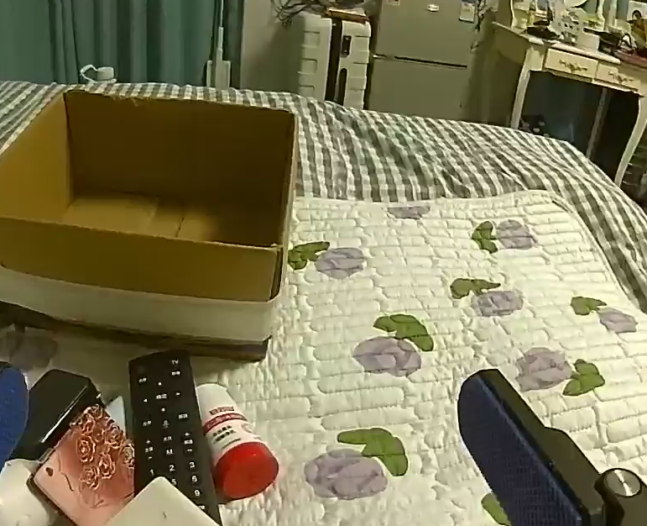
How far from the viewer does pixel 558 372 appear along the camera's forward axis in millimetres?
352

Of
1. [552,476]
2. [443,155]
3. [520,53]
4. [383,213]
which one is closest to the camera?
[552,476]

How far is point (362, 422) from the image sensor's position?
1.105ft

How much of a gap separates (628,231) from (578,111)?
215.4 cm

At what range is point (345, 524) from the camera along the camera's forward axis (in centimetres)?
26.1

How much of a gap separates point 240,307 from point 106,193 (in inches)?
9.42

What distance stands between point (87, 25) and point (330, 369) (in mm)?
2350

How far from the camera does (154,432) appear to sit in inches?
11.27

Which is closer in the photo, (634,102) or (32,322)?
(32,322)

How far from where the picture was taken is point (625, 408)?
32.1 centimetres

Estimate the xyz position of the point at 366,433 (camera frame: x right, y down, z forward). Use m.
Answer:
(0.030, 0.112, 0.328)

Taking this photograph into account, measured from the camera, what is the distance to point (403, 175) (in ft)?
1.925

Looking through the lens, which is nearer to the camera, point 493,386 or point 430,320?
point 493,386

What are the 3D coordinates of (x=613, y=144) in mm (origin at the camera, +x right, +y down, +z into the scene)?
(1480, -545, 2274)

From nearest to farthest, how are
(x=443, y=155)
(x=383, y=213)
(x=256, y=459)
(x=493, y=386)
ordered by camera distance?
(x=493, y=386), (x=256, y=459), (x=383, y=213), (x=443, y=155)

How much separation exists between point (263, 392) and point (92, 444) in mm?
130

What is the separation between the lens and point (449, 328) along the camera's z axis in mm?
407

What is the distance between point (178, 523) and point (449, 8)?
2032 mm

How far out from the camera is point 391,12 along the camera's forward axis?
5.894 feet

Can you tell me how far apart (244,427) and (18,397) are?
0.216 m

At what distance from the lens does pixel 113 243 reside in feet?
0.955

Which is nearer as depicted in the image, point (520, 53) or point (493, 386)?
point (493, 386)

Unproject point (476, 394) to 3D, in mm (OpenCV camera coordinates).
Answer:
(32, 27, 103)
